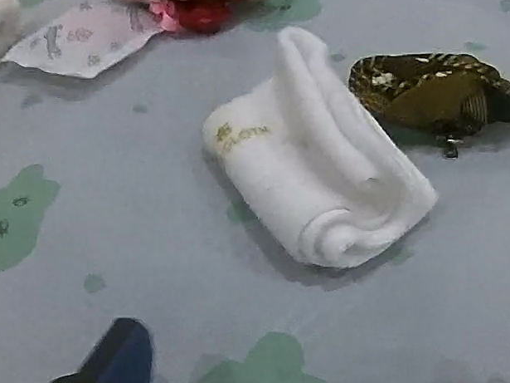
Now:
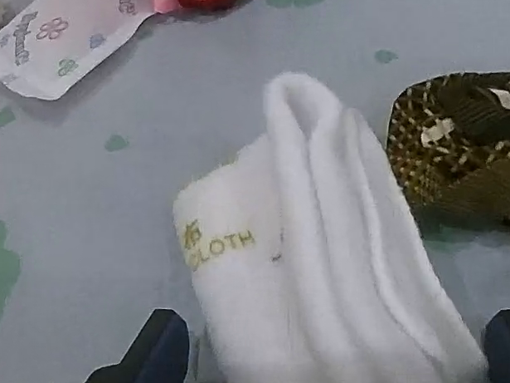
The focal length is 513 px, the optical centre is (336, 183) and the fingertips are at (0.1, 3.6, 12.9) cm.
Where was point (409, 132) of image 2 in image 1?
[362, 82]
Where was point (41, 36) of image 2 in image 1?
[71, 39]
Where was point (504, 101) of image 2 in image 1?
[426, 62]
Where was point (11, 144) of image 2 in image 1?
[40, 116]
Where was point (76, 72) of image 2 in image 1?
[101, 65]
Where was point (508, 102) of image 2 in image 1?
[428, 62]
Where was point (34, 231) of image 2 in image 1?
[70, 167]
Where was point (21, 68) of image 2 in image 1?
[54, 60]
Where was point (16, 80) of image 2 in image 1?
[51, 67]
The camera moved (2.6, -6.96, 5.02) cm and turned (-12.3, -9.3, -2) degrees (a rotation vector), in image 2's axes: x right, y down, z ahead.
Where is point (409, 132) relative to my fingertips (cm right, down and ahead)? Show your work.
In image 1: (362, 82)
Lens distortion: small
Corrected for the turn = (362, 82) rotated by (12.3, 9.3, 2) degrees = (458, -41)
Parallax in y = -41 - 132 = -173 px
Pixels from centre = -41 - 183 = -224 px
Depth = (focal length * move down - pixels from centre * move ahead) / parallax = (513 * (-6.96) - (-224) * 5.02) / (-173) = (-3570.48 - (-1124.48)) / (-173) = -2446 / (-173) = 14.1 cm
Right of the camera = (x - centre x) * depth / focal length = (409 - 336) * 14.1 / 513 = 2.0 cm
Down from the camera = (y - centre y) * depth / focal length = (132 - 183) * 14.1 / 513 = -1.4 cm
From the fingertips = (right, down, depth) - fingertips = (2.0, -1.4, 14.1) - (0.1, 3.6, 12.9) = (1.9, -5.0, 1.2) cm
Would closing now pinch that exact spot? no
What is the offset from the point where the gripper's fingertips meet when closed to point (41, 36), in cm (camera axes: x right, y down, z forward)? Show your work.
In image 1: (71, 39)
Lens distortion: noticeable, but triangulation still works here
Corrected for the turn = (71, 39) rotated by (12.3, 9.3, 2) degrees = (159, -83)
Parallax in y = -83 - 36 = -119 px
Pixels from centre = -83 - 183 = -266 px
Depth = (focal length * move down - pixels from centre * move ahead) / parallax = (513 * (-6.96) - (-266) * 5.02) / (-119) = (-3570.48 - (-1335.32)) / (-119) = -2235.16 / (-119) = 18.8 cm
Right of the camera: about -12.8 cm
Down from the camera: about -6.3 cm
From the fingertips = (right, down, depth) - fingertips = (-12.8, -6.3, 18.8) - (0.1, 3.6, 12.9) = (-12.9, -9.9, 5.9) cm
Would closing now pinch that exact spot? no
